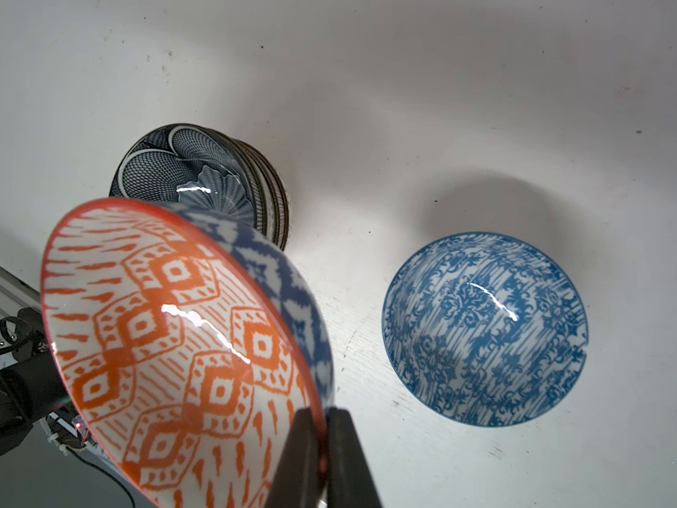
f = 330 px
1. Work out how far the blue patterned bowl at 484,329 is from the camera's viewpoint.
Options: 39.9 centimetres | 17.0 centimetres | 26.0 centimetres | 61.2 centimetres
26.0 centimetres
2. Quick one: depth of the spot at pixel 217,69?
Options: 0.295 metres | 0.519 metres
0.295 metres
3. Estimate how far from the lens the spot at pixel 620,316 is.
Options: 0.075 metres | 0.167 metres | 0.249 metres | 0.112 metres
0.249 metres
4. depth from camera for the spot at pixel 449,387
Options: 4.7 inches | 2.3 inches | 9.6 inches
9.6 inches
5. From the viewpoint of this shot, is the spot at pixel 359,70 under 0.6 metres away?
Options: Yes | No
Yes
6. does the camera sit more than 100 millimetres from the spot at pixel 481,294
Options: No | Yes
Yes
